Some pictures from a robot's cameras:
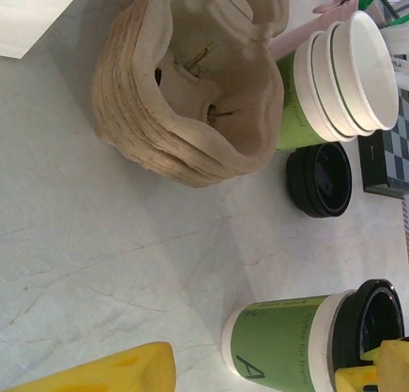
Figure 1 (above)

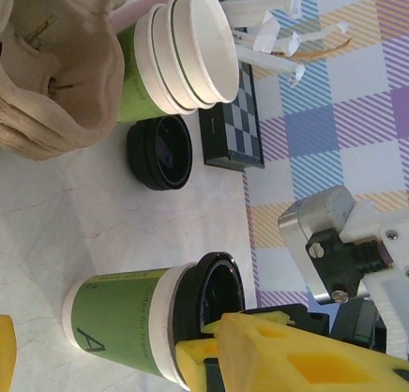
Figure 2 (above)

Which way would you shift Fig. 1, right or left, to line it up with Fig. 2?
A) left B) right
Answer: A)
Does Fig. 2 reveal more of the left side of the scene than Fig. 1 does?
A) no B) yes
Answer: A)
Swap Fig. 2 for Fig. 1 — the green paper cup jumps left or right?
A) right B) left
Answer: A)
